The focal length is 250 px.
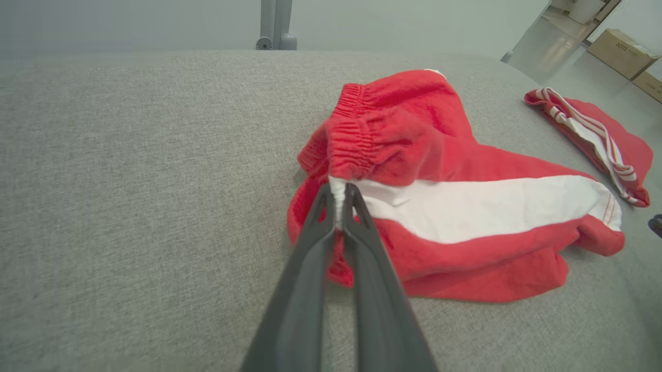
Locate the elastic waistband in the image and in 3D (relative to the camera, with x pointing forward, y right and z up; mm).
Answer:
[355, 139], at (118, 11, 18)

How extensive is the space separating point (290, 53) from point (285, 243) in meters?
0.258

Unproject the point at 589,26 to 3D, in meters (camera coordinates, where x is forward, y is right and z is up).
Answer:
(3.479, 3.814, 2.233)

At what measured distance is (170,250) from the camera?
129 millimetres

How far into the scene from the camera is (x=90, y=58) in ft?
0.703

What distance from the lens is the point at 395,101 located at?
0.202 meters

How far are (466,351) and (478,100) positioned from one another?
12.00 inches

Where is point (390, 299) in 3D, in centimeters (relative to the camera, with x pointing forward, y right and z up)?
(5.9, 1.4, -2.9)

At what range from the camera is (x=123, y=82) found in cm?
19.9

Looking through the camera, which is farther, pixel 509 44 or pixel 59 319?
pixel 509 44

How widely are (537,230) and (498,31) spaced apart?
42.07 inches

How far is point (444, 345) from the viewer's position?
0.138m

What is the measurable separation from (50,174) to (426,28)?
89.1cm

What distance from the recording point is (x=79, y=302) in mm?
107

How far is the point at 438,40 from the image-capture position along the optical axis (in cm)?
81.7

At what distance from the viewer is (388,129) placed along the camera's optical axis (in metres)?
0.120

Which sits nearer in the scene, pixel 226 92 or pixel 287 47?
pixel 226 92

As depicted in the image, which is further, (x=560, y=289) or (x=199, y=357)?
(x=560, y=289)
